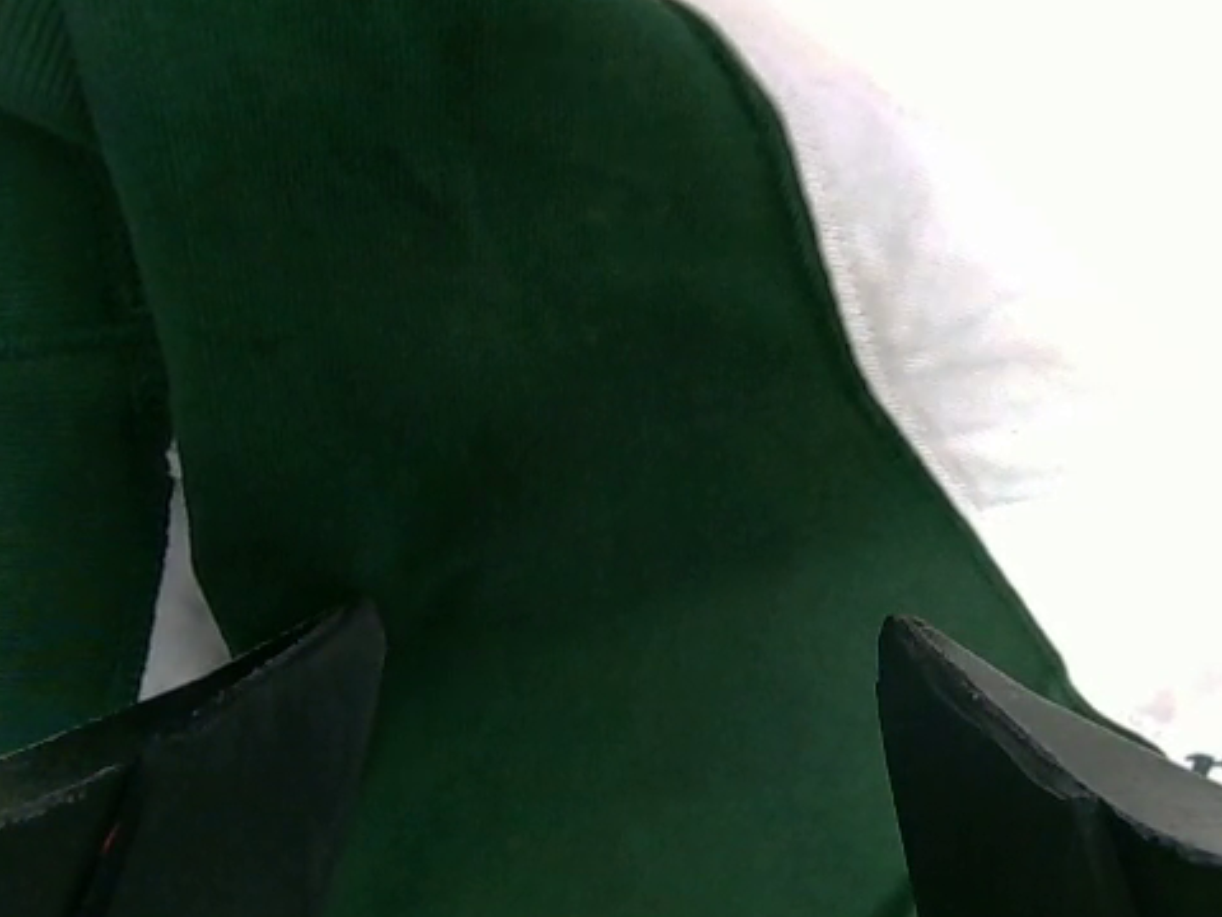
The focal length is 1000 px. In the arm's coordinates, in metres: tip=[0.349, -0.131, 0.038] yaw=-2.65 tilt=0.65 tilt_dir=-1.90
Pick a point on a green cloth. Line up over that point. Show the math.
Green cloth: at (367, 199)
Where the gripper would land: (583, 585)
Gap right in the image ≈ -0.028 m
Gap up in the image ≈ 0.063 m
Image right, in the arm's axes = (cos(yaw), sin(yaw)) = (cos(-2.65), sin(-2.65)) = (-0.882, -0.472)
Image up, in the arm's axes = (-sin(yaw), cos(yaw)) = (0.472, -0.882)
Move = gap right × image right + gap up × image up = -0.028 × (-0.882, -0.472) + 0.063 × (0.472, -0.882) = (0.054, -0.042) m
Target = tip + move = (0.349, -0.131) + (0.054, -0.042) = (0.403, -0.173) m
Distance to move = √(0.054² + (-0.042)²) = 0.068 m
Lined up before moving (within 0.02 m)? 0.068 ≥ 0.02, so no
